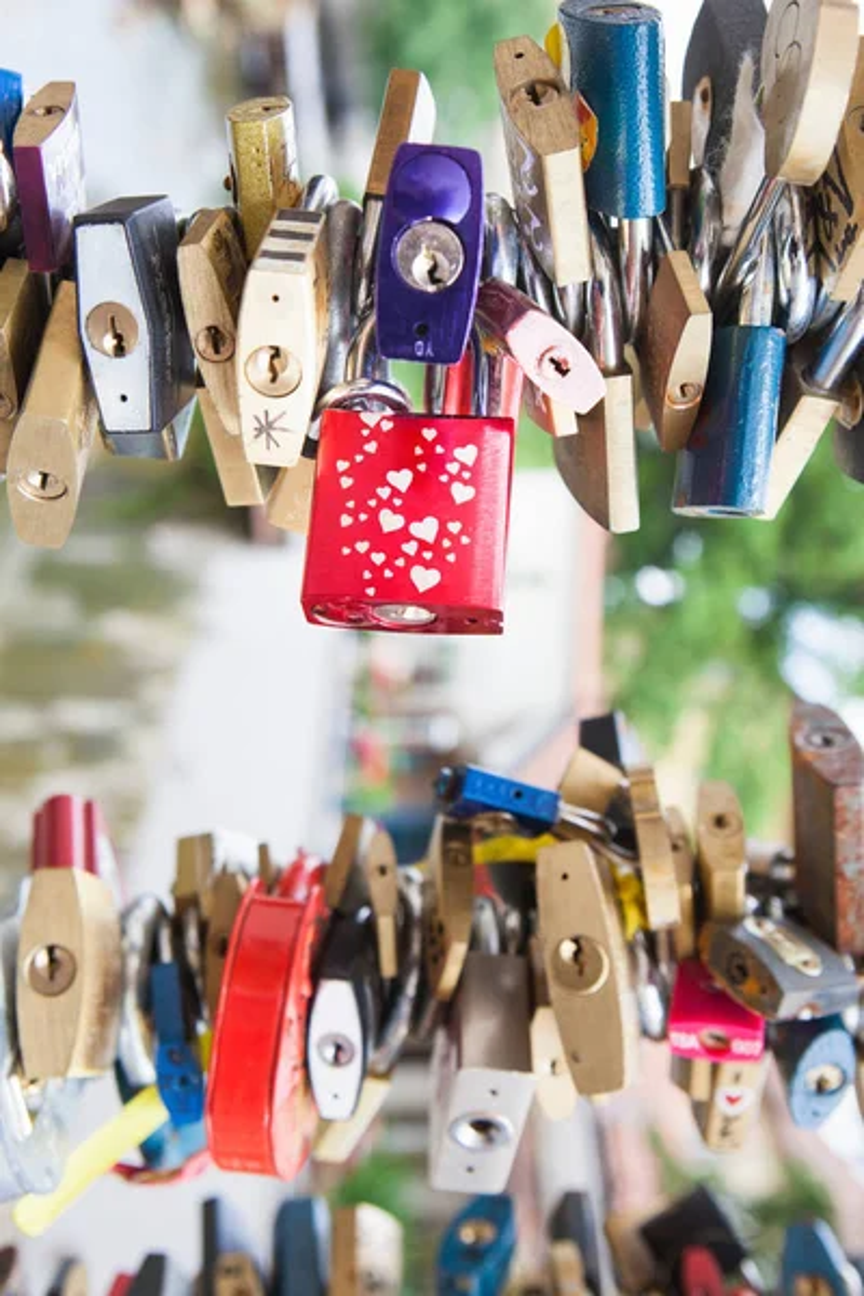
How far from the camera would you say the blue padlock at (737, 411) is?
Around 41.7 centimetres
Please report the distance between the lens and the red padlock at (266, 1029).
Around 45.2 centimetres
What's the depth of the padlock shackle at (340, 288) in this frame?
Around 41.5 centimetres
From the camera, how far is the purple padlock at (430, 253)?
Around 39.1 centimetres
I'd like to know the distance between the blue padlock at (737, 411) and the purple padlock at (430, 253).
Around 7.1 centimetres
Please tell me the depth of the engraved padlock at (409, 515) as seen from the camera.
Around 39.5 centimetres
